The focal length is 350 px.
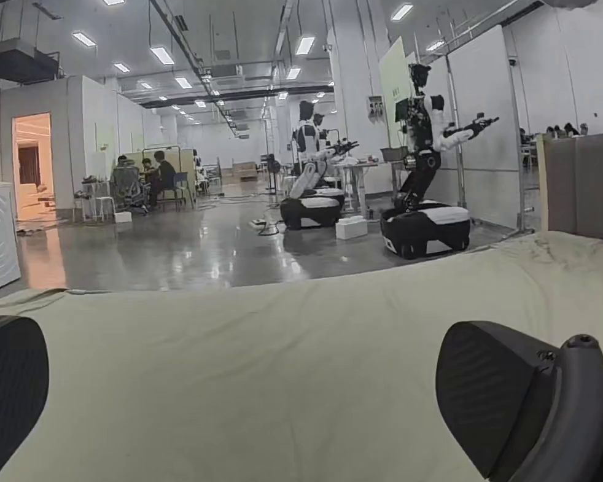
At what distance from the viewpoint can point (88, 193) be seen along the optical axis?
6016 mm

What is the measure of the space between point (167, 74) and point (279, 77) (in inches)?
110.25

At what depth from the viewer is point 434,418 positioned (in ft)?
1.466

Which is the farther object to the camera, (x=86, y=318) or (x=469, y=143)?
(x=469, y=143)

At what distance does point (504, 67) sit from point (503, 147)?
0.689 m

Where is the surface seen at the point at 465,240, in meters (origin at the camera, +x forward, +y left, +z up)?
(2.698, -1.331, -0.051)

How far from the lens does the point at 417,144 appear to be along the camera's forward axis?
275.4cm

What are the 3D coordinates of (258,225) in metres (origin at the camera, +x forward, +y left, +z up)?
(4.563, 0.564, 0.204)

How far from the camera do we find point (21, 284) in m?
2.294

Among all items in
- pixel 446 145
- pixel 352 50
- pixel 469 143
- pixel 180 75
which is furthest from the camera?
pixel 180 75

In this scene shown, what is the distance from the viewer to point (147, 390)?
53.6cm

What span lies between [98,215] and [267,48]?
5862 mm

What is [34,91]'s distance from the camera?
217.97 inches

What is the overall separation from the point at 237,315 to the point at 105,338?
322mm

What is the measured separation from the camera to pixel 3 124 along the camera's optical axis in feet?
18.056

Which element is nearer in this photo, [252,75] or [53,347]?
[53,347]

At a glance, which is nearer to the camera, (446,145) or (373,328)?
(373,328)

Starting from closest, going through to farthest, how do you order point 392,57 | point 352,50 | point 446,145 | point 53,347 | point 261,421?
1. point 261,421
2. point 53,347
3. point 446,145
4. point 392,57
5. point 352,50

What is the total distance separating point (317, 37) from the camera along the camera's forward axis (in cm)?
682.3

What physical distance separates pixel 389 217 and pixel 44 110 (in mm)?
7238

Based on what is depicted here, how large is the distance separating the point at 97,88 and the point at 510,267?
8063 millimetres

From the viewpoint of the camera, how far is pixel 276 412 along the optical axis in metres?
0.497

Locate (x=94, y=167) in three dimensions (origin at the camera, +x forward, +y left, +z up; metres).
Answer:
(6.328, 4.323, 1.379)
